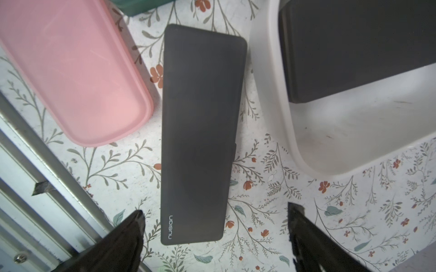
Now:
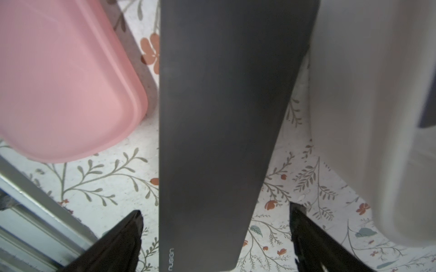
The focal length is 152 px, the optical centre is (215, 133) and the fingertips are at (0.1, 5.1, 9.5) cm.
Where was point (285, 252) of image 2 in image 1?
[268, 233]
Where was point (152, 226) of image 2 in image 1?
[154, 208]
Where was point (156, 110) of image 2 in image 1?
[159, 111]
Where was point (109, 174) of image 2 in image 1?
[123, 161]
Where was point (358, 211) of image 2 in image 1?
[320, 190]
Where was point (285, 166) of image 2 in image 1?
[253, 150]
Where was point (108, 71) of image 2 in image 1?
[132, 86]
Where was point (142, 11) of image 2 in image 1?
[152, 53]
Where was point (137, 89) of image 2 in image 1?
[148, 96]
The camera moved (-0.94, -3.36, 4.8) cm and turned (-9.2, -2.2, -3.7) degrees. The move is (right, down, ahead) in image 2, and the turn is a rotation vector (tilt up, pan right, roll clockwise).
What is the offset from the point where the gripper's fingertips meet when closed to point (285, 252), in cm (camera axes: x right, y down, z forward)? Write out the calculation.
Match in image 1: (268, 233)
Lens distortion: small
Without the rotation = (268, 233) rotated by (9.2, 2.2, 3.7) degrees = (264, 205)
Shift in y = 205 - 252 = -47 px
Pixels from centre = 205 - 133 = 72 px
Depth = (focal length * move down - pixels from centre * move ahead) / shift = (152 * (-3.36) - 72 * 4.8) / (-47) = (-510.72 - 345.6) / (-47) = -856.32 / (-47) = 18.2 cm
Right of the camera ~ 8.3 cm
Down from the camera ~ 13.3 cm
From the fingertips = (right, down, depth) - fingertips = (8.3, 13.3, 18.2) - (0.1, 5.1, 9.5) = (8.2, 8.2, 8.7) cm
Between the fingers? no
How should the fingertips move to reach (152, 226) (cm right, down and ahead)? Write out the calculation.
Match in image 1: (154, 208)
Lens distortion: small
Without the rotation = (154, 208) rotated by (9.2, 2.2, 3.7) degrees = (160, 175)
Shift in y = 175 - 226 = -51 px
Pixels from centre = 175 - 133 = 42 px
Depth = (focal length * move down - pixels from centre * move ahead) / shift = (152 * (-3.36) - 42 * 4.8) / (-51) = (-510.72 - 201.6) / (-51) = -712.32 / (-51) = 14.0 cm
Right of the camera ~ -5.9 cm
Down from the camera ~ 8.0 cm
From the fingertips = (right, down, depth) - fingertips = (-5.9, 8.0, 14.0) - (0.1, 5.1, 9.5) = (-6.0, 2.9, 4.5) cm
Between the fingers? no
